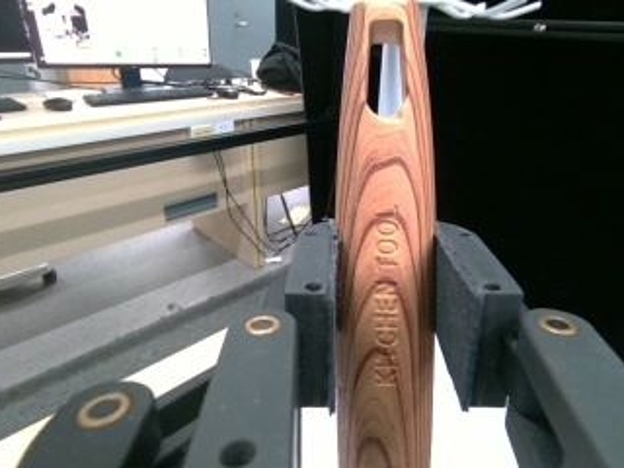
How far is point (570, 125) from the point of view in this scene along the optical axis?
38.46 inches

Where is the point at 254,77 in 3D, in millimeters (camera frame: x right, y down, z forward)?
(-260, -716, 1949)

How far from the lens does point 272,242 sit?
79.15 inches

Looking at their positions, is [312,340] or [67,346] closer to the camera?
[312,340]

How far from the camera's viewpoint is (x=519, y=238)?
1171mm

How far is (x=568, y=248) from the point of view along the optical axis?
107.4 cm

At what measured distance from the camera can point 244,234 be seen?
5.807ft

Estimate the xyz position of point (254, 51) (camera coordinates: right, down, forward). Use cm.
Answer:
(-59.1, -189.3, 443.2)

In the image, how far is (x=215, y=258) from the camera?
1983 mm

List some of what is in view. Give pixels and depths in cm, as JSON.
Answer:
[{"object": "handle", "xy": [385, 242], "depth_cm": 9.4}]

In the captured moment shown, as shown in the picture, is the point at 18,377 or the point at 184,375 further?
the point at 18,377

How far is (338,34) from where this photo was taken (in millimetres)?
1234

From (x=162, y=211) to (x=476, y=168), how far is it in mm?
1068

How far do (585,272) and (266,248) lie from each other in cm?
126.2

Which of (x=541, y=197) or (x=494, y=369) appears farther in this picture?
(x=541, y=197)

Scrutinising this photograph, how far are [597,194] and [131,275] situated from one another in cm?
172.4

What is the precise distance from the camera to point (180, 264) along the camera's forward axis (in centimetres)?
193.7

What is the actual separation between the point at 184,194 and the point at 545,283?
122.9cm
